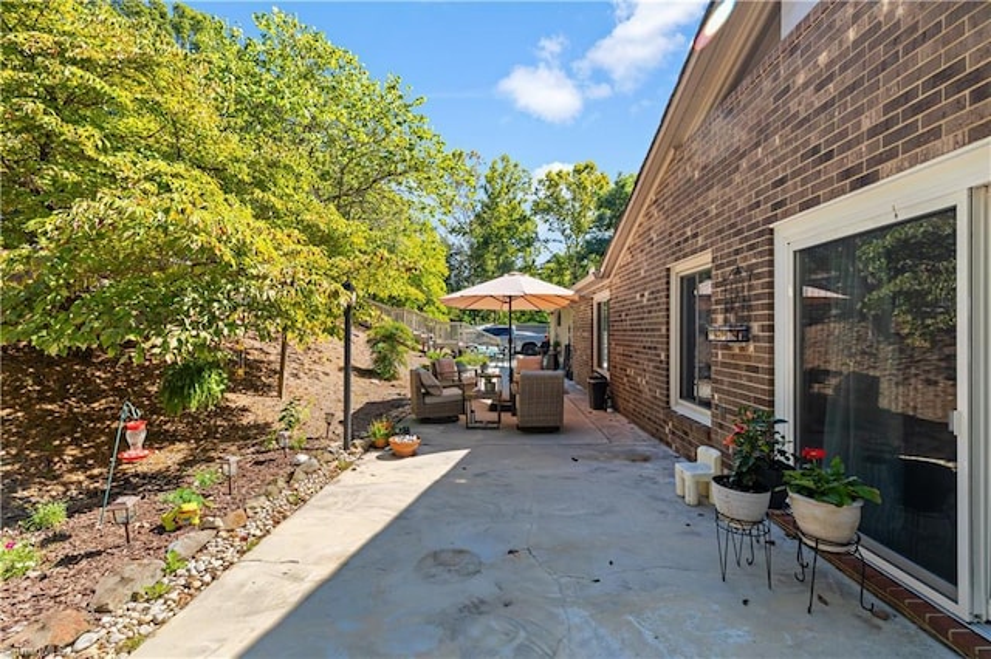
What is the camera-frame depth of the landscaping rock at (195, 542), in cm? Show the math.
Opposite edges: (168, 552), (216, 531)
True size across the view ≈ 39.3 cm
Size in the image = √((216 - 168)² + (552 - 531)²) = 52 px
Focal length ≈ 460 px
Distance = focal length · true size / size in the image = 460 · 39.3 / 52 = 347.7 cm
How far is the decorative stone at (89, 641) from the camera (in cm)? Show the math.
Opposite edges: (73, 645), (102, 636)
True size across the view ≈ 15.8 cm
Size in the image = √((102 - 73)² + (645 - 636)²) = 30 px
Distance = focal length · true size / size in the image = 460 · 15.8 / 30 = 242.3 cm
